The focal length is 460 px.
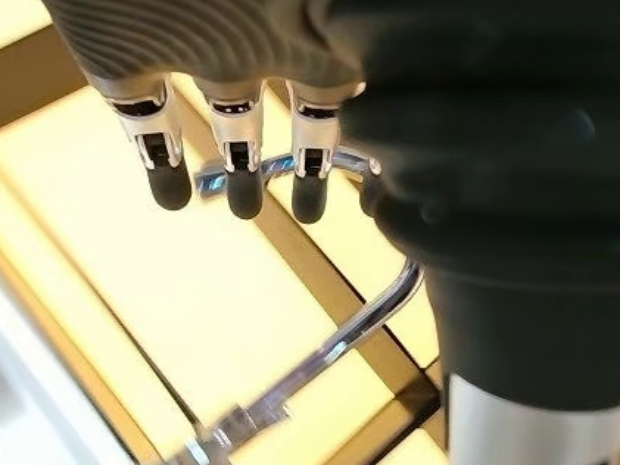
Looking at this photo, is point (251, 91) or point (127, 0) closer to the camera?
point (127, 0)

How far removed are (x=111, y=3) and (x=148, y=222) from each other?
1.883ft

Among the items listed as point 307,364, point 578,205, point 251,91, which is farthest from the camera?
point 307,364

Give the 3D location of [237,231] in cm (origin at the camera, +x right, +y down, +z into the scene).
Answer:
(-10.0, 0.0, 63.5)

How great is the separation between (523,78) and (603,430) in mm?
49

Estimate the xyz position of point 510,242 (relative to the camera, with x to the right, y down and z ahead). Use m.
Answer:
(0.025, 0.001, 0.060)

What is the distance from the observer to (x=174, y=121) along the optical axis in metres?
0.149

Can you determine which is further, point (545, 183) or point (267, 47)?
point (267, 47)

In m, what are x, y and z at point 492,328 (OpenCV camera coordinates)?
(0.026, 0.014, 0.066)

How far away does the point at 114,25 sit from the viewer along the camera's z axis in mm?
82

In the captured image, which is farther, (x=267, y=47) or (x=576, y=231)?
(x=267, y=47)

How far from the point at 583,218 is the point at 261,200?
0.569 ft

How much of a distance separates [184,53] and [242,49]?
0.036 ft

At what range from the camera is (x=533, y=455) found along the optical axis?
68mm

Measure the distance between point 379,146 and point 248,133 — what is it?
110 mm

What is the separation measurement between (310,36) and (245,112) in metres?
0.090

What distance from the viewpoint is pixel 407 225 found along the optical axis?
0.222 ft

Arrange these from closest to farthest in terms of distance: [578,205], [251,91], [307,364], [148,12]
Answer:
[578,205] < [148,12] < [251,91] < [307,364]

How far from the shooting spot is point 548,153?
56 millimetres

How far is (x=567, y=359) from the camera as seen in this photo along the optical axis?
2.47 inches

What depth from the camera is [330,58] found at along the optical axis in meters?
0.087

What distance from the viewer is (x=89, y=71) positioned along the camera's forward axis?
94 mm

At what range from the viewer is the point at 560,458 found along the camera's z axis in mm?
67
